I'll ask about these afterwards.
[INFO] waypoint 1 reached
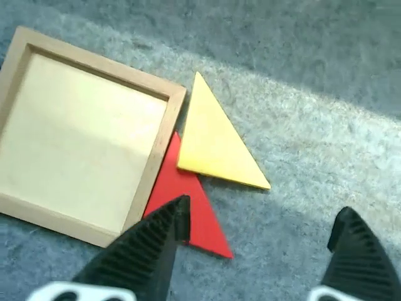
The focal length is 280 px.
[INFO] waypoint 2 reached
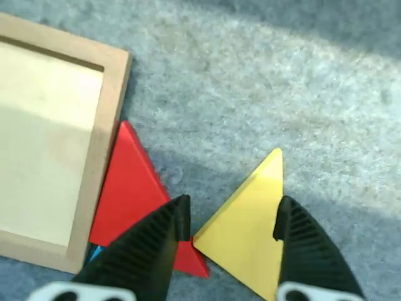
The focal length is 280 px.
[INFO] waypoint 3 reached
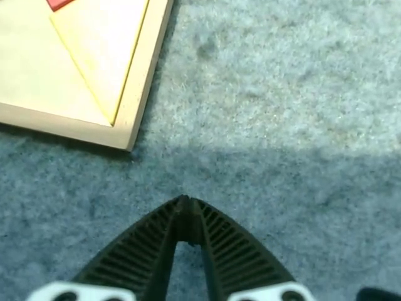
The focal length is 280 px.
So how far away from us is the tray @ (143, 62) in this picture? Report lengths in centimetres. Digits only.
14.0
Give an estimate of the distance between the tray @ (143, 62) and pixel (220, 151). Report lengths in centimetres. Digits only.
5.8
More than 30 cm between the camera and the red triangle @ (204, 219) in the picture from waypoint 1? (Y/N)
N
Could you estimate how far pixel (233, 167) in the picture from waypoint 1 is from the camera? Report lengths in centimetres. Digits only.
19.4
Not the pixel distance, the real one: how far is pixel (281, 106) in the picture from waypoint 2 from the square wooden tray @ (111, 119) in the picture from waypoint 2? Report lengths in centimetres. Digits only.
8.4
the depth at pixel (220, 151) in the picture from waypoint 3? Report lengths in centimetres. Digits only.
13.9
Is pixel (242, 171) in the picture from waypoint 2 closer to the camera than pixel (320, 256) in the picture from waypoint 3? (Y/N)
N
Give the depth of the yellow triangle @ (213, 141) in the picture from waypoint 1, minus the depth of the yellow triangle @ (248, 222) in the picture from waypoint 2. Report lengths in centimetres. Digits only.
4.5
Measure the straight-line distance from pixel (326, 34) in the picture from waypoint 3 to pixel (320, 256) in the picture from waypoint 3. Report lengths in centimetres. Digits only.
10.9
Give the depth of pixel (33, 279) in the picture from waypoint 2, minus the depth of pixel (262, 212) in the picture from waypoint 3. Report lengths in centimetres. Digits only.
3.0
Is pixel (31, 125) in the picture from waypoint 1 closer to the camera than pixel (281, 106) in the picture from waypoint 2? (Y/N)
N
